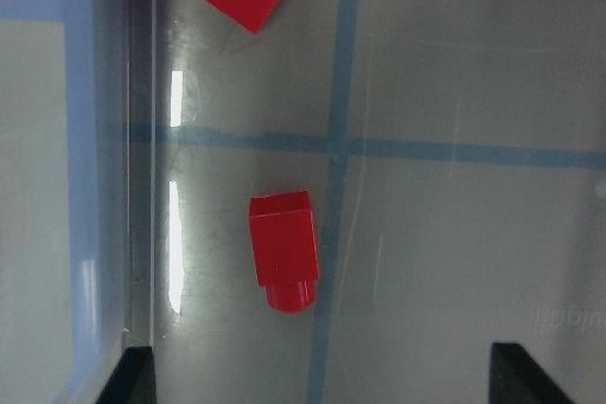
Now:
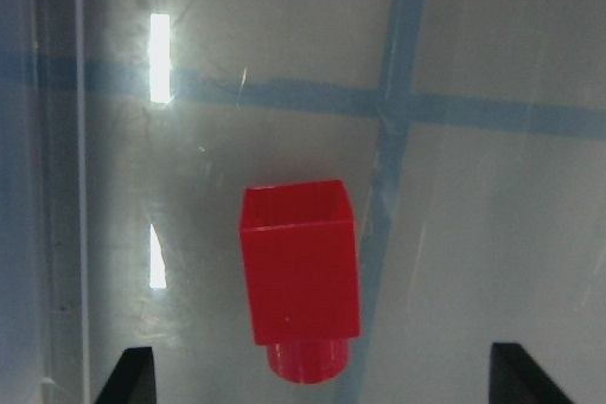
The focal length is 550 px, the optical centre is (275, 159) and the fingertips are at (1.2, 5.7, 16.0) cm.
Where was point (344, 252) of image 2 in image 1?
[306, 228]
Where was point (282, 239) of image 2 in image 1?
[272, 222]
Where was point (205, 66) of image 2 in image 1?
[225, 126]
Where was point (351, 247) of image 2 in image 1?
[310, 223]
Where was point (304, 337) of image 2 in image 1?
[286, 280]
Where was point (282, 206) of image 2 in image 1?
[272, 205]
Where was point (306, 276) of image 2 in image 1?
[286, 243]
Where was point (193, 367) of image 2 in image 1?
[221, 316]
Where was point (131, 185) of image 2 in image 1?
[181, 198]
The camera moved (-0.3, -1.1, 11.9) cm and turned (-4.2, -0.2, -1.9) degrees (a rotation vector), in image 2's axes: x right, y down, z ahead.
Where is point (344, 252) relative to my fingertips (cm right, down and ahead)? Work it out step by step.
In image 1: (306, 228)
Lens distortion: small
Without the rotation = (306, 228) rotated by (4.2, 0.2, 1.9) degrees = (306, 188)
Shift in y = 188 - 252 = -64 px
Pixels from centre = 188 - 159 = 29 px
Depth = (focal length * move down - pixels from centre * move ahead) / shift = (550 * (-1.1) - 29 * 11.9) / (-64) = (-605 - 345.1) / (-64) = -950.1 / (-64) = 14.8 cm
Right of the camera = (x - centre x) * depth / focal length = (344 - 275) * 14.8 / 550 = 1.9 cm
Down from the camera = (y - centre y) * depth / focal length = (252 - 159) * 14.8 / 550 = 2.5 cm
Offset = (right, down, depth) - fingertips = (1.9, 2.5, 14.8) - (1.2, 5.7, 16.0) = (0.7, -3.2, -1.2) cm
Would closing now pinch that exact spot? no
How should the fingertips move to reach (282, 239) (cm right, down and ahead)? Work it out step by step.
In image 1: (272, 222)
Lens distortion: small
Without the rotation = (272, 222) rotated by (4.2, 0.2, 1.9) degrees = (273, 181)
Shift in y = 181 - 239 = -58 px
Pixels from centre = 181 - 159 = 22 px
Depth = (focal length * move down - pixels from centre * move ahead) / shift = (550 * (-1.1) - 22 * 11.9) / (-58) = (-605 - 261.8) / (-58) = -866.8 / (-58) = 14.9 cm
Right of the camera = (x - centre x) * depth / focal length = (282 - 275) * 14.9 / 550 = 0.2 cm
Down from the camera = (y - centre y) * depth / focal length = (239 - 159) * 14.9 / 550 = 2.2 cm
Offset = (right, down, depth) - fingertips = (0.2, 2.2, 14.9) - (1.2, 5.7, 16.0) = (-1.0, -3.5, -1.1) cm
Would closing now pinch that exact spot? no
